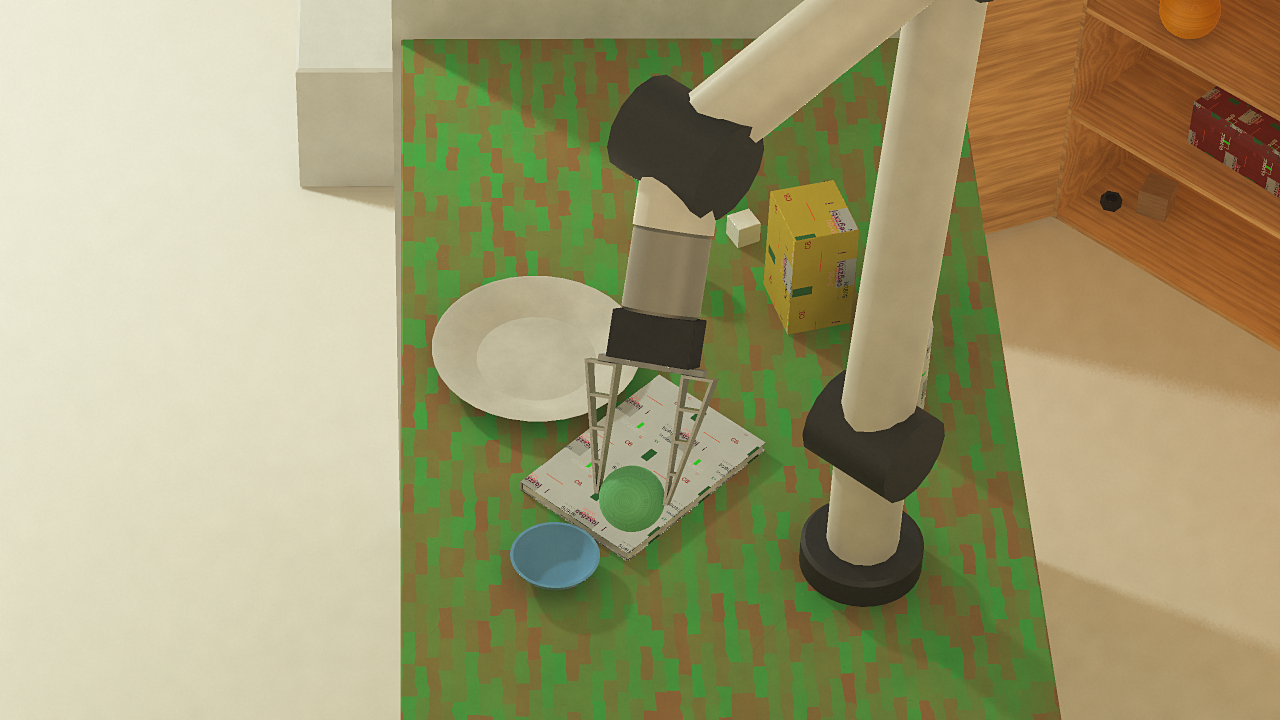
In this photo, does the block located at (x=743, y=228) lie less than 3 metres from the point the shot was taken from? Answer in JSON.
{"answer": false}
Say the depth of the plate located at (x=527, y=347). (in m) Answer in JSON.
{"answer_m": 3.94}
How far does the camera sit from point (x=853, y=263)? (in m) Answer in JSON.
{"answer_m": 3.93}
